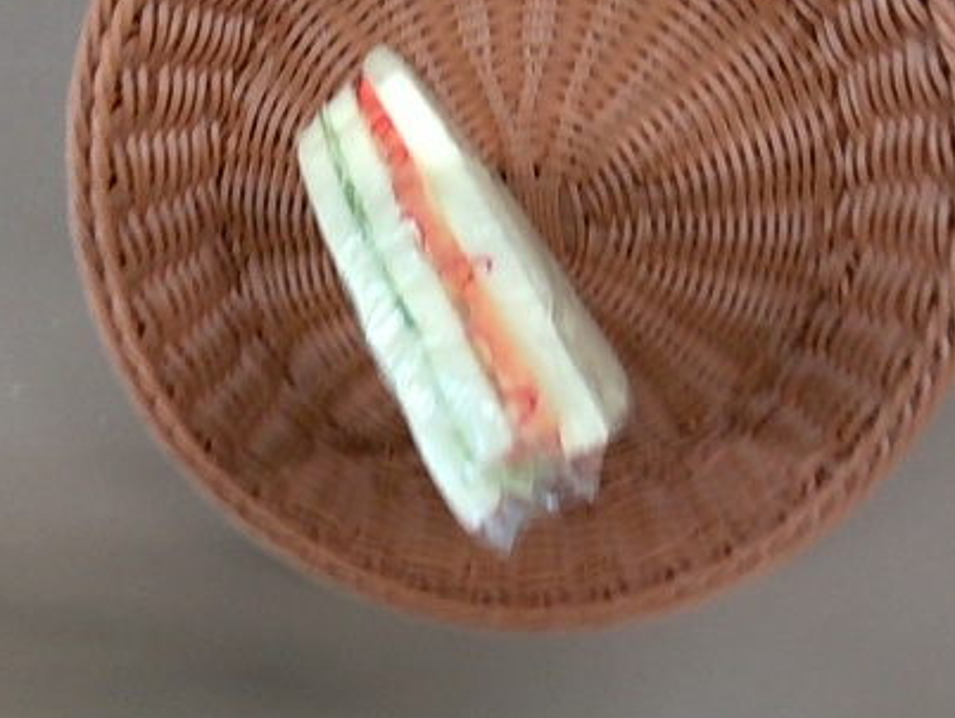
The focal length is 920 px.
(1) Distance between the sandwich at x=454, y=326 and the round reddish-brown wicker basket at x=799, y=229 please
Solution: 145 mm.
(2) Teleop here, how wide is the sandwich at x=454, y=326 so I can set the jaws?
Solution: 57 mm.
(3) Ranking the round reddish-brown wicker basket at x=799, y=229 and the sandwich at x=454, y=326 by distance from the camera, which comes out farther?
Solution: The round reddish-brown wicker basket.
